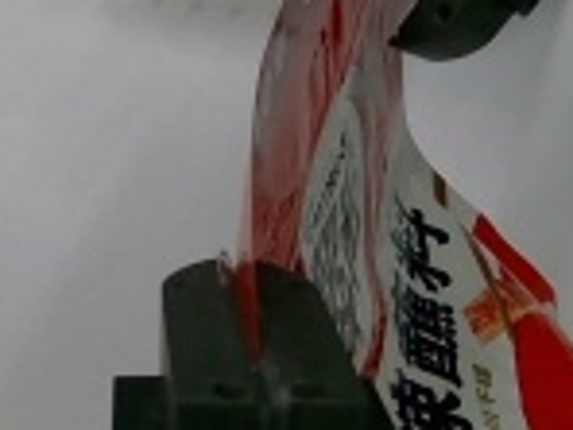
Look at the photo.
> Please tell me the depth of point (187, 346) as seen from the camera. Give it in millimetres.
91 mm.
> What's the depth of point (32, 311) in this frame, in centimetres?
33.2 cm.
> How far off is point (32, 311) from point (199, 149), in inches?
4.4 in.
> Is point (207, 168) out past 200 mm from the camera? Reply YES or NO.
YES.
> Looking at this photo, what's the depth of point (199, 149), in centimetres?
39.2 cm.
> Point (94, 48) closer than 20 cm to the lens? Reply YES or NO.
NO.
